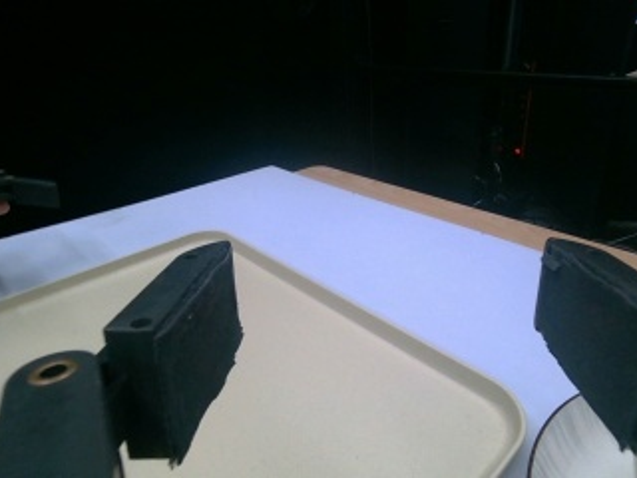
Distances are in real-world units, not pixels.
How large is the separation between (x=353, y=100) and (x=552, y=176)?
3.143ft

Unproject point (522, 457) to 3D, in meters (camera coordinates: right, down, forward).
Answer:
(0.108, 0.116, 0.221)

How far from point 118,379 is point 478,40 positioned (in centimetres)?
165.5

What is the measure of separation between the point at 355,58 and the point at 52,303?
4.128ft

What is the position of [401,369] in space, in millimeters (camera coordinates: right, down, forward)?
(55, 87, 285)

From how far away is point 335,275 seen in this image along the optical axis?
40.6 centimetres

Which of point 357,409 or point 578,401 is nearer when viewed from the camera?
point 578,401

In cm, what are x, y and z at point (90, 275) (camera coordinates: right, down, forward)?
(-21.4, 3.5, 42.3)

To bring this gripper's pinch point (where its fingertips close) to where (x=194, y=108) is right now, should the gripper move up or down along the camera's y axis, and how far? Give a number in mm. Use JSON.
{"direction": "up", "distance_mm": 290}

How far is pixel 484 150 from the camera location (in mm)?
1726

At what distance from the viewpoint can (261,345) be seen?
1.053 ft

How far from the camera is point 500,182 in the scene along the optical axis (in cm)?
185.2

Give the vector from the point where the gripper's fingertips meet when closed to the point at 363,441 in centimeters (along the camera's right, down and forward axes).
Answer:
(0.8, 10.6, 12.7)

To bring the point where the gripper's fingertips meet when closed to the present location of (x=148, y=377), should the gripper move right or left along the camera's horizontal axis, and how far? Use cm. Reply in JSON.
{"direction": "left", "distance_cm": 4.2}

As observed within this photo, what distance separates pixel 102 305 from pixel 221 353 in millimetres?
345

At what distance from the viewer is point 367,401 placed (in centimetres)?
26.5

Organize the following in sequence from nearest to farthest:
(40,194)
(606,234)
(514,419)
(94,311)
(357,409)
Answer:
1. (514,419)
2. (357,409)
3. (94,311)
4. (40,194)
5. (606,234)

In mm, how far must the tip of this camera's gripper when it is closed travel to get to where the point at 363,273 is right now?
296

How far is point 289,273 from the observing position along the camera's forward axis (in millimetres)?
392

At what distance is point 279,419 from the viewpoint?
10.18 inches

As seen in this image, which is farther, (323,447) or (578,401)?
(323,447)

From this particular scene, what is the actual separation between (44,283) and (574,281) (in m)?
0.437

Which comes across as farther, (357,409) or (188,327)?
(357,409)

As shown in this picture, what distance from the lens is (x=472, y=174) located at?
1632mm

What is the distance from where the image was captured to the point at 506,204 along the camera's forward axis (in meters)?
1.918

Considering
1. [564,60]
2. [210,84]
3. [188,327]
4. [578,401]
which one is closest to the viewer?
[188,327]
